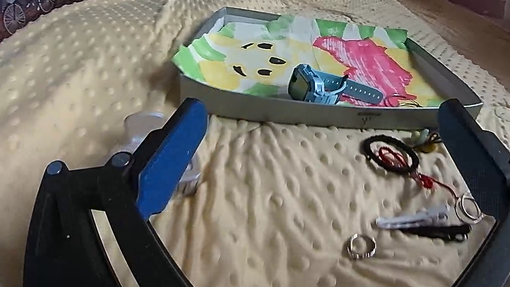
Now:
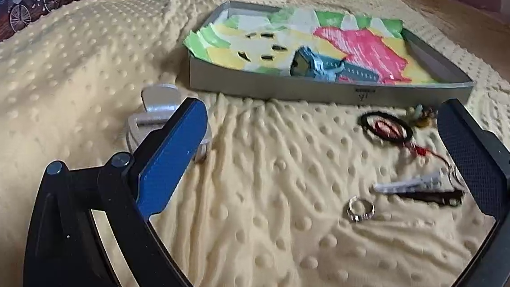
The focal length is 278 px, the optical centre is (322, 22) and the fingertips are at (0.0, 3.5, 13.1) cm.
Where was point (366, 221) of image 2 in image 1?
[368, 260]
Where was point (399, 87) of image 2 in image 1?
[404, 110]
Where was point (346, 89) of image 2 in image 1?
[348, 112]
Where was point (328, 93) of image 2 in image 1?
[328, 116]
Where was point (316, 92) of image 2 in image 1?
[316, 115]
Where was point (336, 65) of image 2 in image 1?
[338, 83]
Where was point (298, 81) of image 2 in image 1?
[297, 104]
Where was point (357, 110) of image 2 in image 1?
[359, 135]
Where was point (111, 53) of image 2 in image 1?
[97, 68]
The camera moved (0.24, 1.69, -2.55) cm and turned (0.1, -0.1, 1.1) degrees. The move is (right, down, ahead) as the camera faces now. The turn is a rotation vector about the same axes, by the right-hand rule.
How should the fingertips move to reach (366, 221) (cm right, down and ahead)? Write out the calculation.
Match in image 1: (368, 260)
Lens distortion: too large to triangulate
Depth by eye ≈ 15.8 cm
Right of the camera ≈ 3.1 cm
Down from the camera ≈ 14.2 cm
From the fingertips = (right, down, depth) - fingertips = (3.1, 14.2, 15.8) - (0.0, 3.5, 13.1) = (3.1, 10.7, 2.7) cm
Would the fingertips close on that exact spot? no
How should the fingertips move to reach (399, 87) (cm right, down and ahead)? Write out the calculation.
Match in image 1: (404, 110)
Lens distortion: too large to triangulate
Depth by eye ≈ 28.6 cm
Right of the camera ≈ 8.2 cm
Down from the camera ≈ 7.1 cm
From the fingertips = (right, down, depth) - fingertips = (8.2, 7.1, 28.6) - (0.0, 3.5, 13.1) = (8.2, 3.6, 15.5) cm
Would the fingertips close on that exact spot? no
